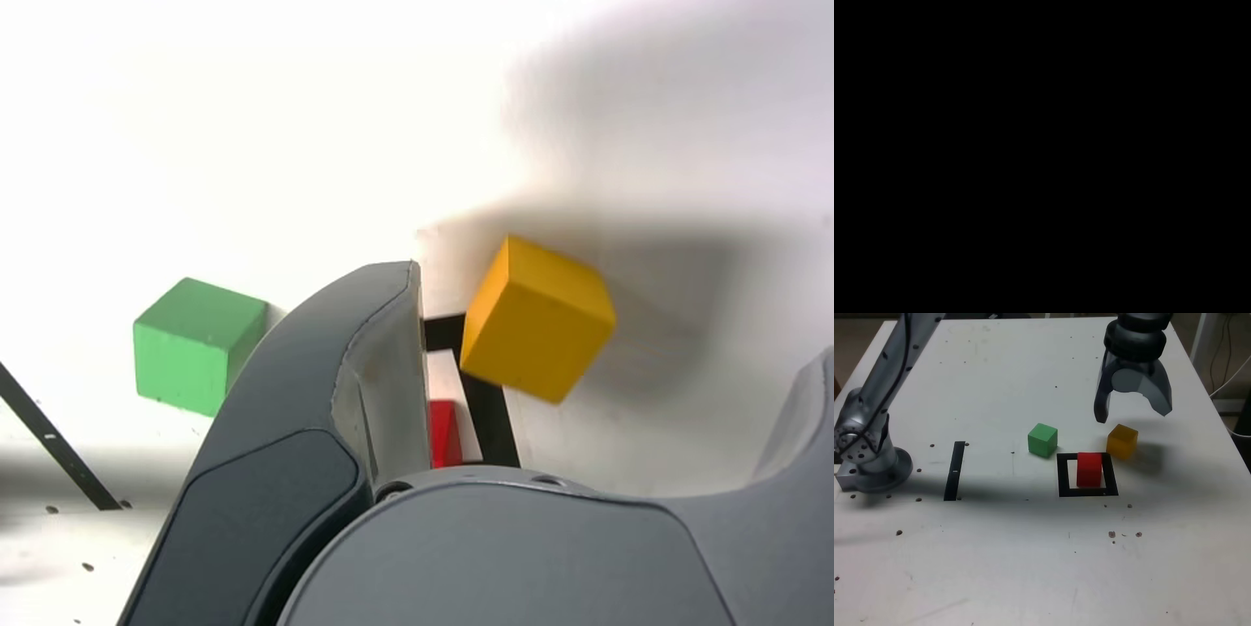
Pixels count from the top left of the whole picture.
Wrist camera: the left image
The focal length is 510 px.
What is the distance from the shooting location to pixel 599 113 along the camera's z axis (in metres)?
0.171

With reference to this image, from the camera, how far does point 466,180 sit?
18.9 cm

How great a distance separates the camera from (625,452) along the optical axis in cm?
24.6

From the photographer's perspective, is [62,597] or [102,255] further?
[62,597]

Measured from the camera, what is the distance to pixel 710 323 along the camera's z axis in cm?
20.4

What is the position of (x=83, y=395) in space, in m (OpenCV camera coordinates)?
(-0.186, 0.046, 0.284)

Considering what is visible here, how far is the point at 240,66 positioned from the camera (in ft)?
0.590

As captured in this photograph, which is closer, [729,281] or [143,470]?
[729,281]

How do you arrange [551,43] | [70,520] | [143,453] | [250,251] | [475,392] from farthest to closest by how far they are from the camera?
[70,520] → [143,453] → [475,392] → [250,251] → [551,43]

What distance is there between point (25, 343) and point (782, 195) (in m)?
0.353

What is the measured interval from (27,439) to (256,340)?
0.659 feet

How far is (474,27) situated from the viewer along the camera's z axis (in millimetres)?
163

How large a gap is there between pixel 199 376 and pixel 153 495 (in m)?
0.168

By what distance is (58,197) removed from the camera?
21.9 centimetres

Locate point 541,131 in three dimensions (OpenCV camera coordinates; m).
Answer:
(0.045, -0.063, 0.177)

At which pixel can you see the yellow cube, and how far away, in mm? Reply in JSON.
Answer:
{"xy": [538, 317], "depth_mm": 170}

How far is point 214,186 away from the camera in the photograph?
0.205m

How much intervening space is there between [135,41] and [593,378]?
0.739ft
